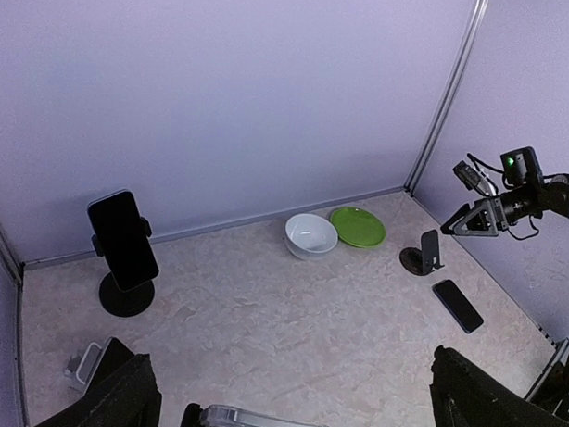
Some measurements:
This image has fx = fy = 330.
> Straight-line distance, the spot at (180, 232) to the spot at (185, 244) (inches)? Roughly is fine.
Roughly 2 inches.
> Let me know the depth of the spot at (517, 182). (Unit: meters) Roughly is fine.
Roughly 0.50 meters.
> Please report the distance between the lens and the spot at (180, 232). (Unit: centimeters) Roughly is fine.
Roughly 74 centimeters.
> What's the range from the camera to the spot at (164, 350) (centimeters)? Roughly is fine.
Roughly 51 centimeters.
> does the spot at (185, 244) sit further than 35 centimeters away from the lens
Yes.
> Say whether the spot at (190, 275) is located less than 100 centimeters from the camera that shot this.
Yes.
